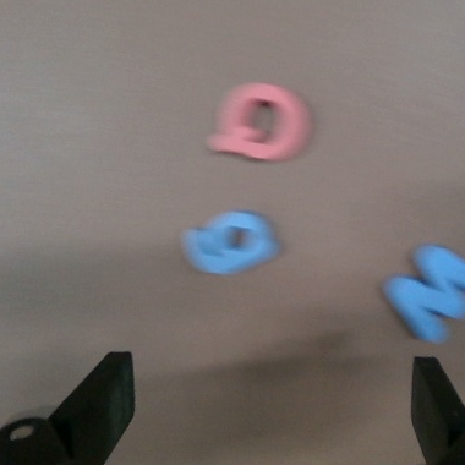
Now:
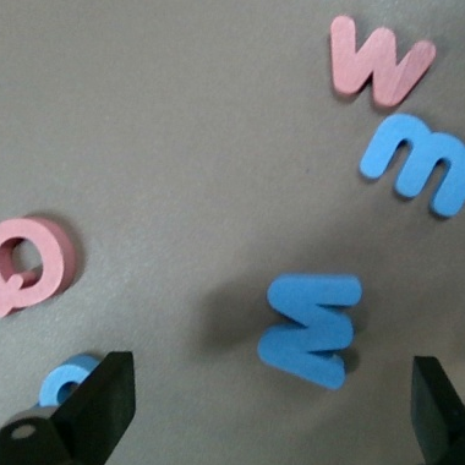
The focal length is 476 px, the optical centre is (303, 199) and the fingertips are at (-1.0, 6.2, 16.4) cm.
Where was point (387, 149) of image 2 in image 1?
out of view
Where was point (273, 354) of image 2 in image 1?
[397, 292]
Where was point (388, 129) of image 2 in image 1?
out of view
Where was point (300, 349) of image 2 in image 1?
[416, 300]
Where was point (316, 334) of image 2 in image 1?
[433, 296]
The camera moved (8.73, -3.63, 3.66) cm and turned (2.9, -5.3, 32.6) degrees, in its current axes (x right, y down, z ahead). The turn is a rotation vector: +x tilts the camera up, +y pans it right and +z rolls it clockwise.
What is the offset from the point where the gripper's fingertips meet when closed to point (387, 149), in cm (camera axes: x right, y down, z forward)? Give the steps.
Match in image 1: out of view, so can't triangulate
Estimated depth ≈ 15.5 cm
Right of the camera = (x - centre x) · depth / focal length = (387 - 303) · 15.5 / 476 = 2.7 cm
Down from the camera = (y - centre y) · depth / focal length = (149 - 199) · 15.5 / 476 = -1.6 cm
From the fingertips = (right, down, depth) - fingertips = (2.7, -1.6, 15.5) - (-1.0, 6.2, 16.4) = (3.7, -7.8, -0.9) cm
Would closing now pinch that exact spot? no
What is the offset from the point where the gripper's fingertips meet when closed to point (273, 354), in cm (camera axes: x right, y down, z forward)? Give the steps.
Match in image 1: (397, 292)
Lens distortion: small
Without the rotation = (397, 292) rotated by (-2.9, 5.3, -32.6) degrees = (486, 238)
Disparity in x = 486 - 273 = 213 px
Pixels from centre = 486 - 303 = 183 px
Depth = (focal length · move right - pixels from centre · move ahead) / disparity = (476 · 8.73 - 183 · 3.66) / 213 = (4155.48 - 669.78) / 213 = 3485.7 / 213 = 16.4 cm
Right of the camera = (x - centre x) · depth / focal length = (273 - 303) · 16.4 / 476 = -1.0 cm
Down from the camera = (y - centre y) · depth / focal length = (354 - 199) · 16.4 / 476 = 5.3 cm
From the fingertips = (right, down, depth) - fingertips = (-1.0, 5.3, 16.4) - (-1.0, 6.2, 16.4) = (0.0, -0.9, 0.0) cm
Would closing now pinch that exact spot? yes
